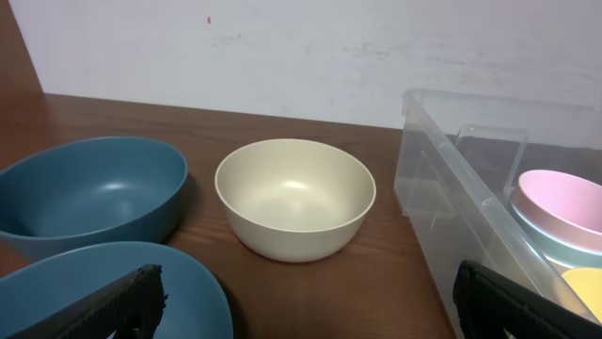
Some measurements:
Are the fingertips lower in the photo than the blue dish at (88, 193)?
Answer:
yes
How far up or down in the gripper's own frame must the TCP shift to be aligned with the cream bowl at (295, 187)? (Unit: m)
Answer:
0.124 metres down
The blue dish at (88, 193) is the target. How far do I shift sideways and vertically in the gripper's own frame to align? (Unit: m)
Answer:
0.253 metres left, then 0.110 metres down
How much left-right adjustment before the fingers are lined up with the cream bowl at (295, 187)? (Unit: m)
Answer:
0.010 metres left
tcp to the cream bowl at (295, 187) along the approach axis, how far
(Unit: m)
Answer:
0.278 metres
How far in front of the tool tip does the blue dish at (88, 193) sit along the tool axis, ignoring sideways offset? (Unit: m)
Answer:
0.237 metres
